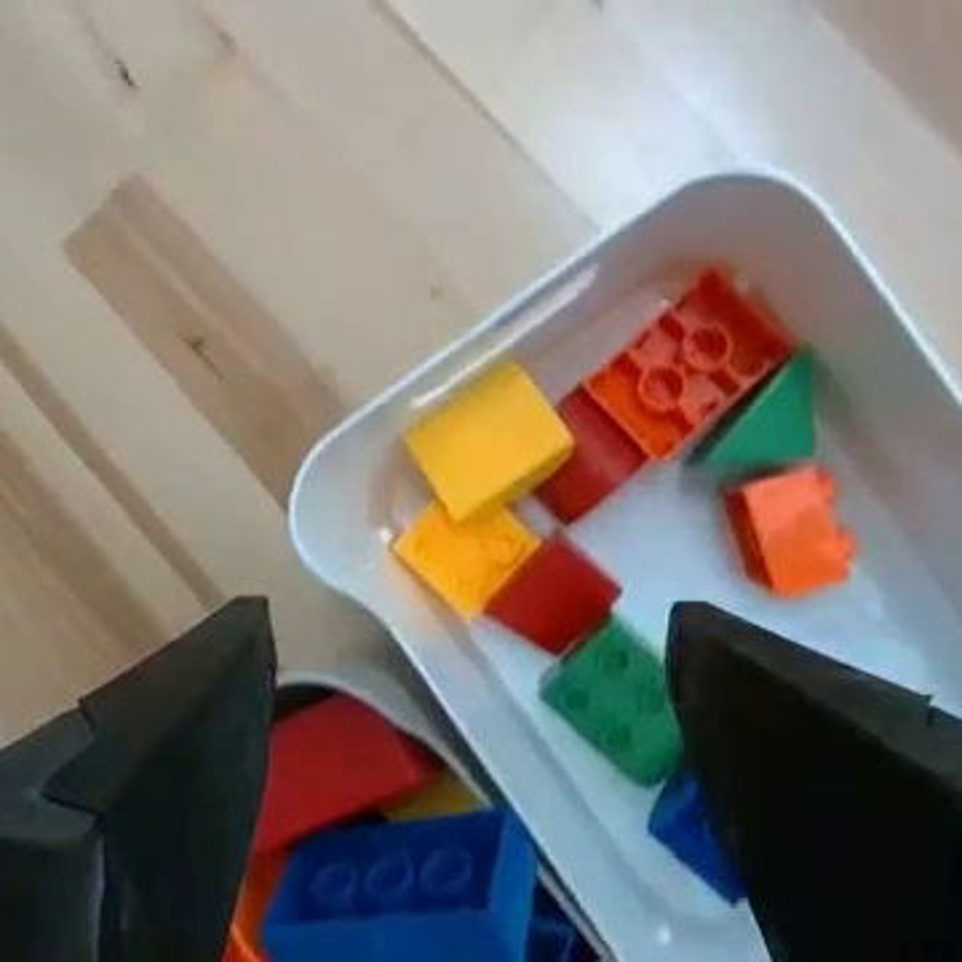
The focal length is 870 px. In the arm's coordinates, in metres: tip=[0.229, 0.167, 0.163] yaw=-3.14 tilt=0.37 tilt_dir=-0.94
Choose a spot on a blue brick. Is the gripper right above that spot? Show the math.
Blue brick: at (399, 896)
Where the gripper would land: (553, 517)
Offset right in the image ≈ -0.032 m
Offset up in the image ≈ -0.089 m
Image right, in the arm's axes = (cos(yaw), sin(yaw)) = (cos(-3.14), sin(-3.14)) = (-1.000, -0.002)
Image up, in the arm's axes = (-sin(yaw), cos(yaw)) = (0.002, -1.000)
Move = offset right * image right + offset up * image up = -0.032 * (-1.000, -0.002) + (-0.089) * (0.002, -1.000) = (0.032, 0.089) m
Goal = tip + move = (0.229, 0.167) + (0.032, 0.089) = (0.261, 0.256) m
Distance to move = sqrt(0.032^2 + 0.089^2) = 0.095 m
Lined up (within 0.02 m)? 0.095 >= 0.02, so no
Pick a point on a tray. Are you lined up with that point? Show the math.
Tray: at (330, 495)
Where the gripper would land: (553, 517)
Offset right in the image ≈ -0.054 m
Offset up in the image ≈ 0.009 m
Image right, in the arm's axes = (cos(yaw), sin(yaw)) = (cos(-3.14), sin(-3.14)) = (-1.000, -0.002)
Image up, in the arm's axes = (-sin(yaw), cos(yaw)) = (0.002, -1.000)
Move = offset right * image right + offset up * image up = -0.054 * (-1.000, -0.002) + 0.009 * (0.002, -1.000) = (0.054, -0.009) m
Goal = tip + move = (0.229, 0.167) + (0.054, -0.009) = (0.283, 0.158) m
Distance to move = sqrt(0.054^2 + (-0.009)^2) = 0.055 m
Lined up (within 0.02 m)? 0.055 >= 0.02, so no
